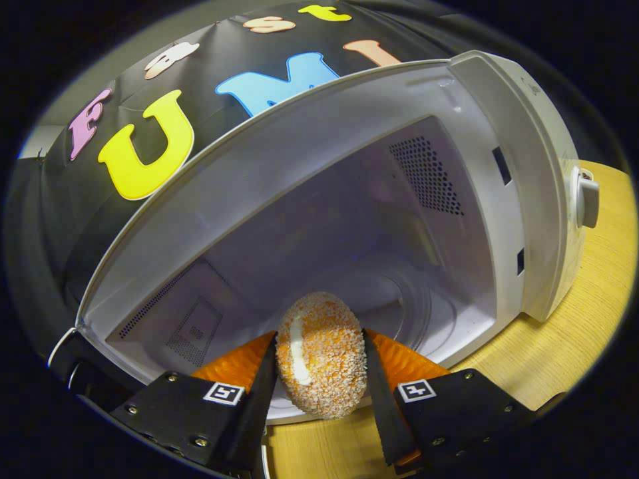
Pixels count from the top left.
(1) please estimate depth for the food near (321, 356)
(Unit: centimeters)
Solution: 10.5
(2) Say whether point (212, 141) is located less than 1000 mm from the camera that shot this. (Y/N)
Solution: Y
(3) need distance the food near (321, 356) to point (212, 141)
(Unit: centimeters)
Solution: 53.1
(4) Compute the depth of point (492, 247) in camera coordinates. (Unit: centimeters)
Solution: 9.6
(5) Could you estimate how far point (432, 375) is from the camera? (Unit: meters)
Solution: 0.071
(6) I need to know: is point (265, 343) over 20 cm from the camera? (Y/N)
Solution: N
